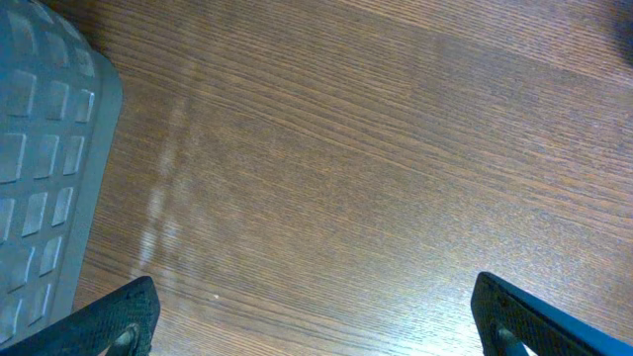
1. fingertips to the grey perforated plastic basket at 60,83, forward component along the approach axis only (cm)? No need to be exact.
The grey perforated plastic basket at 60,83: 12cm.
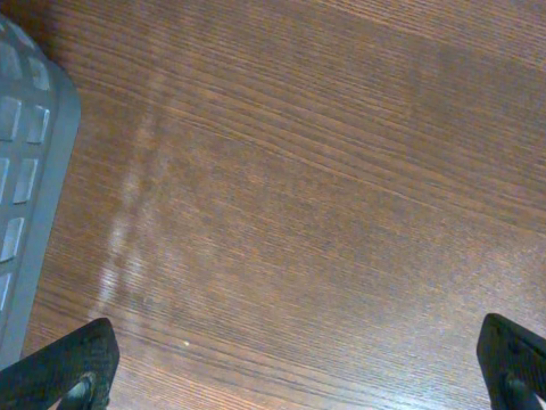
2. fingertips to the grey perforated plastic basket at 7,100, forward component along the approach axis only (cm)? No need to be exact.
The grey perforated plastic basket at 7,100: 12cm.
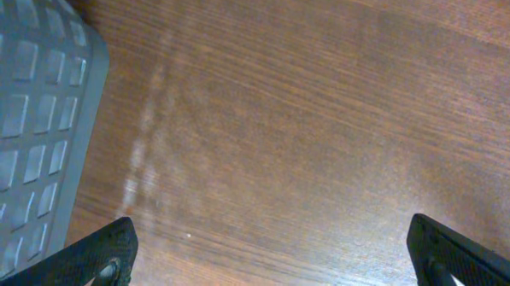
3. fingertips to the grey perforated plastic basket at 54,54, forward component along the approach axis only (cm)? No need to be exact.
The grey perforated plastic basket at 54,54: 12cm.
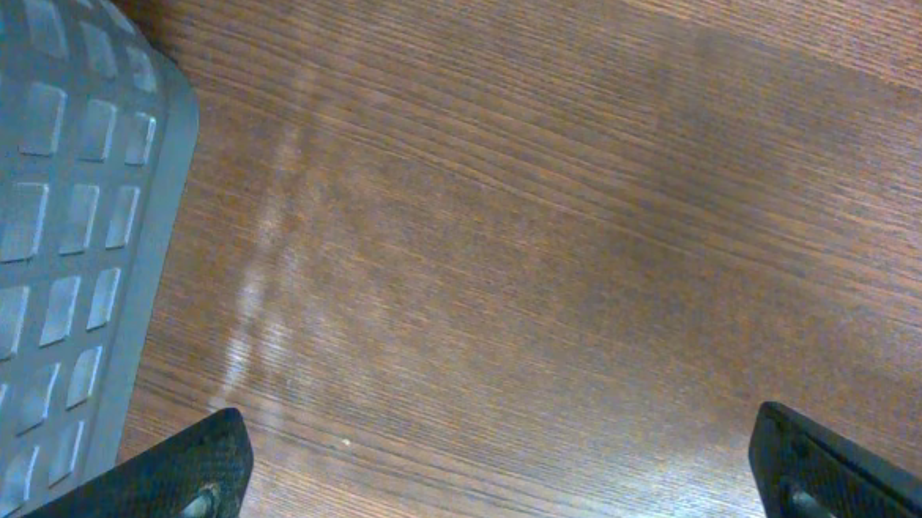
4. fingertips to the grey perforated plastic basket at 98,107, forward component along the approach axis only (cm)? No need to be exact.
The grey perforated plastic basket at 98,107: 12cm.
